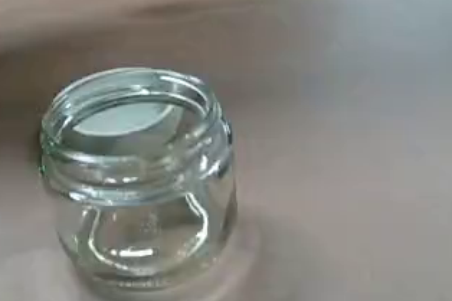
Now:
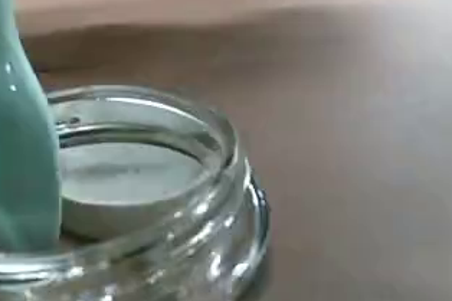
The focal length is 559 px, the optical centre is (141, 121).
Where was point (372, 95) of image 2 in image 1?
[290, 55]
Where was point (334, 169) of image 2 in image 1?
[260, 106]
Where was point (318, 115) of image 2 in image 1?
[252, 72]
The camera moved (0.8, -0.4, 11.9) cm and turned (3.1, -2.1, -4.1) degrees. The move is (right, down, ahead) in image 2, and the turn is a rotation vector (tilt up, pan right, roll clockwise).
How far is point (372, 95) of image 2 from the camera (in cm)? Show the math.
Same point in image 1: (290, 55)
Lens distortion: small
Without the rotation = (290, 55) rotated by (-3.1, 2.1, 4.1) degrees = (315, 97)
Shift in x = 315 - 372 = -57 px
Pixels from centre = 315 - 141 = 174 px
Depth = (focal length * move right - pixels from centre * move ahead) / shift = (559 * 0.8 - 174 * 11.9) / (-57) = (447.2 - 2070.6) / (-57) = -1623.4 / (-57) = 28.5 cm
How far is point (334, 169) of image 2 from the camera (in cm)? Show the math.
Same point in image 1: (260, 106)
Lens distortion: small
Without the rotation = (260, 106) rotated by (-3.1, 2.1, 4.1) degrees = (281, 146)
Shift in x = 281 - 334 = -53 px
Pixels from centre = 281 - 141 = 140 px
Depth = (focal length * move right - pixels from centre * move ahead) / shift = (559 * 0.8 - 140 * 11.9) / (-53) = (447.2 - 1666) / (-53) = -1218.8 / (-53) = 23.0 cm
